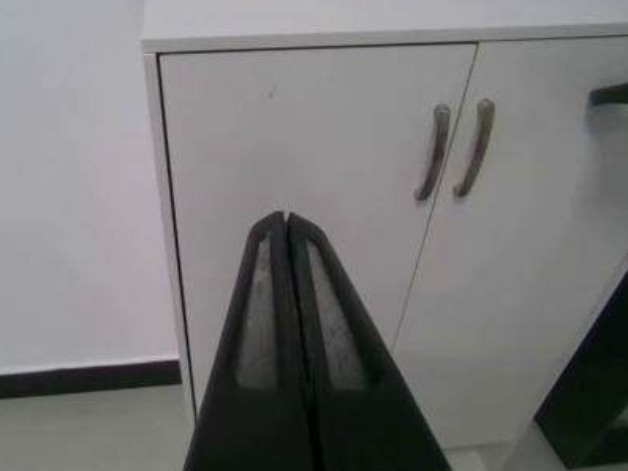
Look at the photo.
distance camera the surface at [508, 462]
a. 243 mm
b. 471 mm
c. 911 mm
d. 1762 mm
c
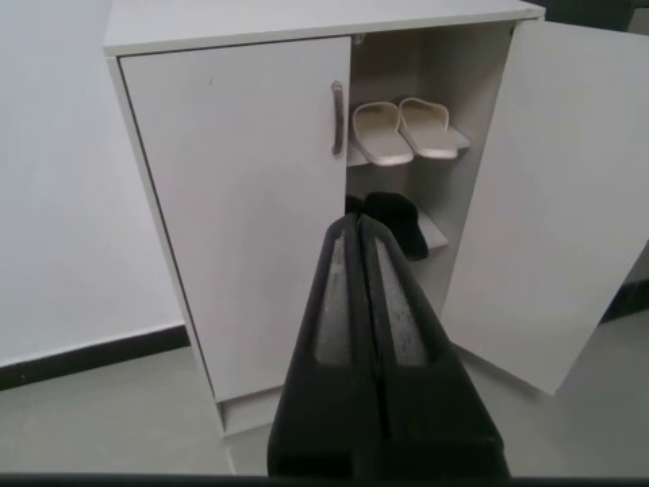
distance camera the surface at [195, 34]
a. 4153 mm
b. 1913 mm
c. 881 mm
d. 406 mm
d
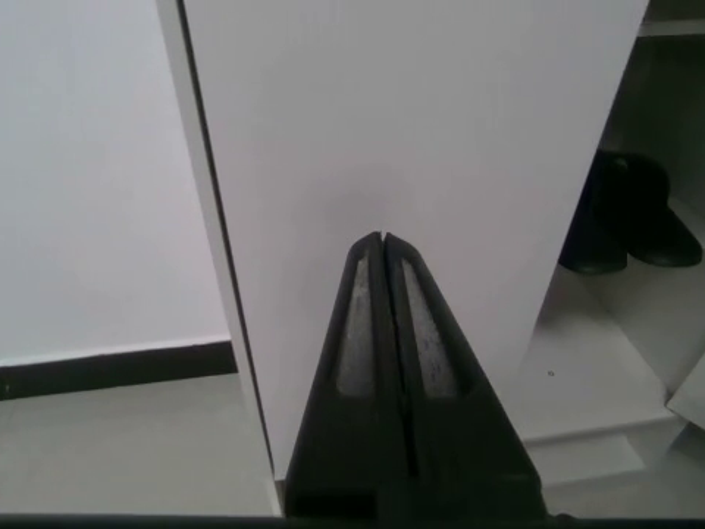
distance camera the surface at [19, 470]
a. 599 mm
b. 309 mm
a
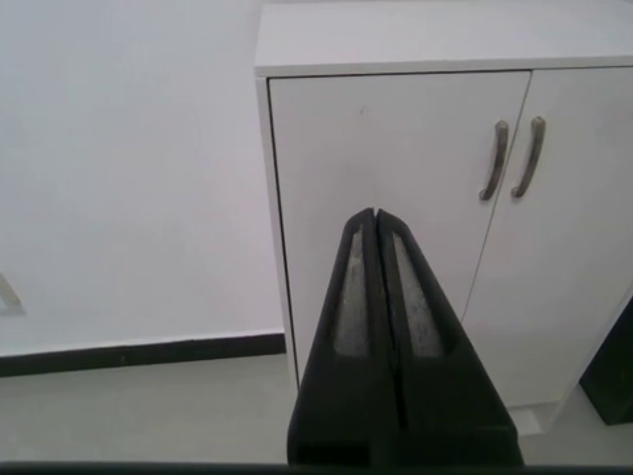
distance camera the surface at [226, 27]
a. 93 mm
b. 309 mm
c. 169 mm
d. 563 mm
d
